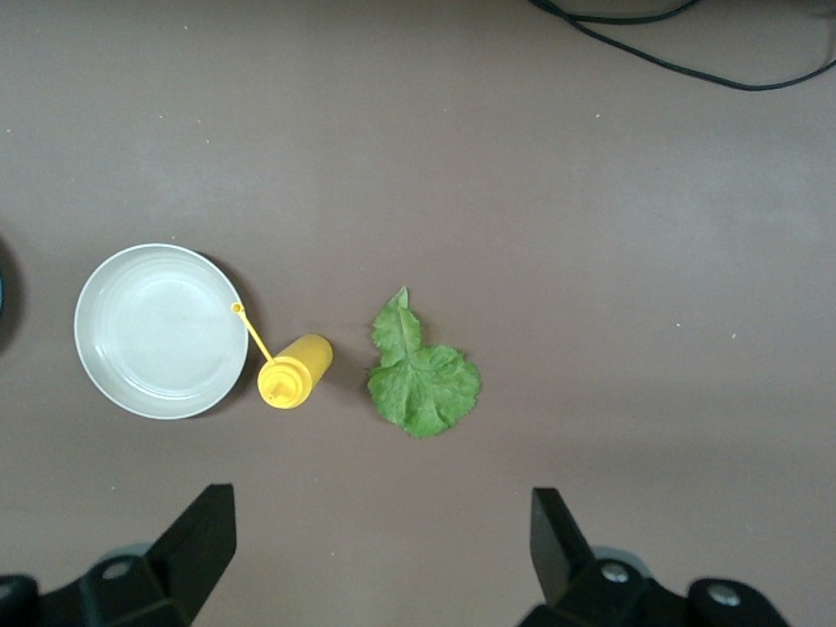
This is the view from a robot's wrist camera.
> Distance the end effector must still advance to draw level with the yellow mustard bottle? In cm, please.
Around 26.7 centimeters
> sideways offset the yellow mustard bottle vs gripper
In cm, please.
9.5 centimeters left
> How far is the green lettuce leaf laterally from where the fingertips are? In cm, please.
1.5 centimeters right
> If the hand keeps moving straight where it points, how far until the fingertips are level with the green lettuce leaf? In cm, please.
Around 39.6 centimeters
